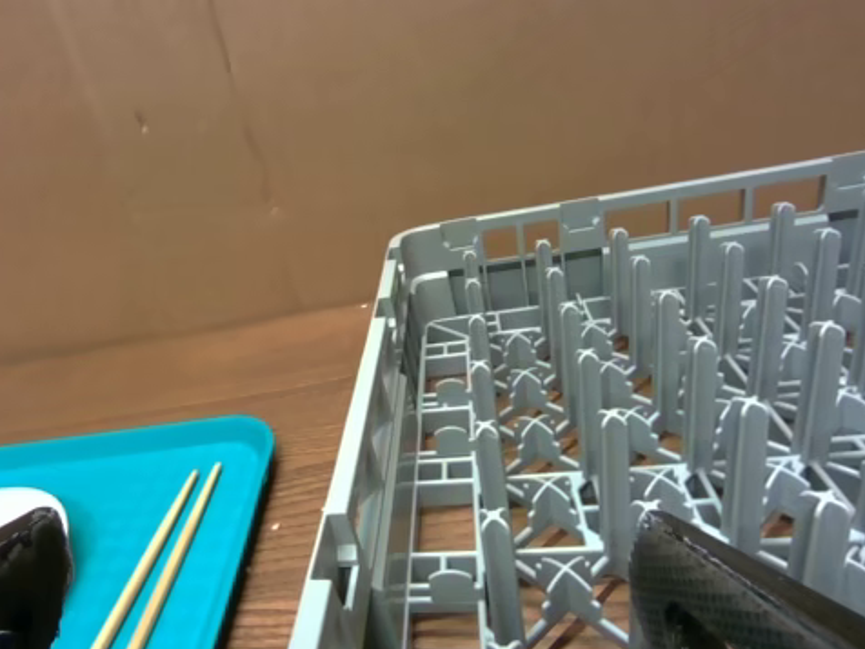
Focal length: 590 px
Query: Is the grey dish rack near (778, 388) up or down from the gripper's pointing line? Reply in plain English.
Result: In the end effector's frame, the vertical direction toward the grey dish rack near (778, 388) is down.
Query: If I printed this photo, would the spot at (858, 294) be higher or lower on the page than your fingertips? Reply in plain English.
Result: In the photo, the spot at (858, 294) appears higher than the fingertips.
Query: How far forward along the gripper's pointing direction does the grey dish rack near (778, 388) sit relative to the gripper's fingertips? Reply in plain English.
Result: To be level with the grey dish rack near (778, 388), the gripper must still advance 22.3 centimeters.
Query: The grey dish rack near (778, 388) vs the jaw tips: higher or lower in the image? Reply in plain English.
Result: In the image, the grey dish rack near (778, 388) appears higher than the jaw tips.
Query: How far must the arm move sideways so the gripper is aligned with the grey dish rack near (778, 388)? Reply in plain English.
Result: Laterally, the grey dish rack near (778, 388) lies away from the gripper tips by 24.9 centimeters right.
